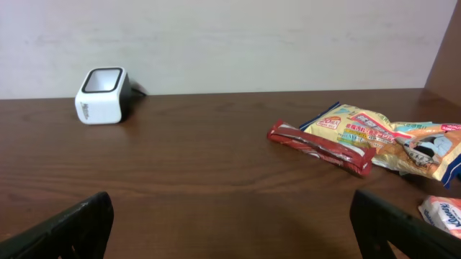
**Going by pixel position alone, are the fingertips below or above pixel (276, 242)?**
Above.

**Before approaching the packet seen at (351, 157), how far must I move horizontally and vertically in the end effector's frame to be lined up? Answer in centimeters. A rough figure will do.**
17 cm right; 10 cm down.

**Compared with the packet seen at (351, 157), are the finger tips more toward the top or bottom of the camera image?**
Bottom.

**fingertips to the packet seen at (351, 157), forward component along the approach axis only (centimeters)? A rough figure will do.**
~21 cm.

